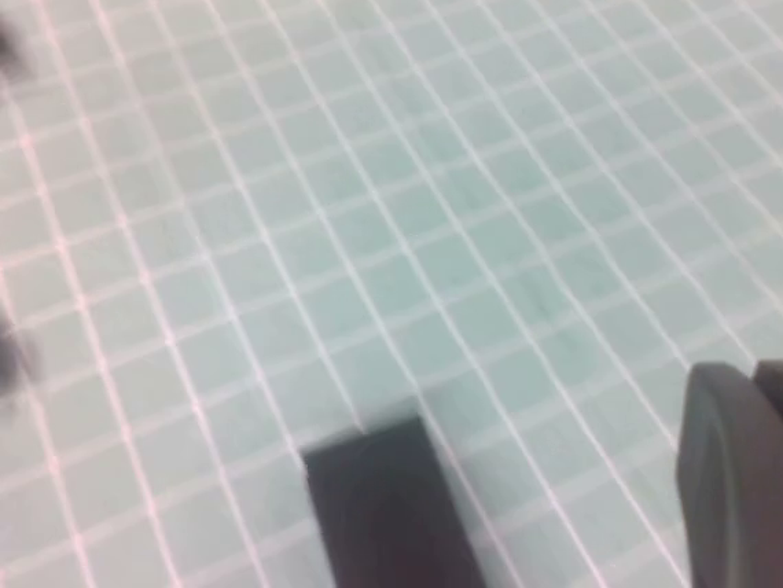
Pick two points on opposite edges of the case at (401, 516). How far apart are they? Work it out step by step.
True span: about 7.1 cm
Endpoints: (323, 543), (454, 499)
Apparent span = sqrt((454 - 323)^2 + (543 - 499)^2) = 138 px
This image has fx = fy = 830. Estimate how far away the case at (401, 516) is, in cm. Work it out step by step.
Distance from the camera = focal length * true span / apparent span = 830 * 7.1 / 138 = 42.7 cm
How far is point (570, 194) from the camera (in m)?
0.598
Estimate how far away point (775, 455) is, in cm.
8.4
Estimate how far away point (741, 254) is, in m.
0.578
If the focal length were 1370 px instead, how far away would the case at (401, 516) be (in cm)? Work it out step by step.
Distance from the camera = focal length * true span / apparent span = 1370 * 7.1 / 138 = 70.5 cm
